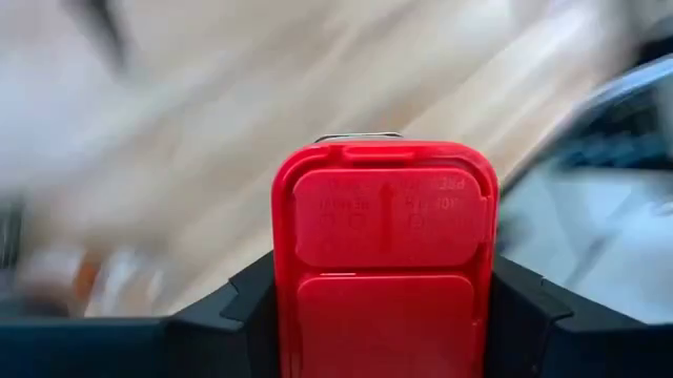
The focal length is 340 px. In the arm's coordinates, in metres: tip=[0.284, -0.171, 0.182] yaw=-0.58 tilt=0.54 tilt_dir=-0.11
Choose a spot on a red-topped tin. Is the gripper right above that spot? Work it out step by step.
Red-topped tin: pixel (384, 257)
Spot straight below the gripper: (242, 192)
Offset right in the image ≈ -0.017 m (as if seen from straight overhead; perspective puts the point's pixel right of the landing spot)
Offset up in the image ≈ 0.009 m (as if seen from straight overhead; perspective puts the point's pixel below the landing spot)
Image right, in the arm's axes = (cos(yaw), sin(yaw)) = (cos(-0.58), sin(-0.58)) = (0.836, -0.548)
Image up, in the arm's axes = (-sin(yaw), cos(yaw)) = (0.548, 0.836)
Move = offset right × image right + offset up × image up = -0.017 × (0.836, -0.548) + 0.009 × (0.548, 0.836) = (-0.009, 0.017) m
New position = tip + move = (0.284, -0.171) + (-0.009, 0.017) = (0.275, -0.154) m
Length of the move = √((-0.009)² + 0.017²) = 0.019 m
Lined up (within 0.02 m)? 0.019 < 0.02, so yes
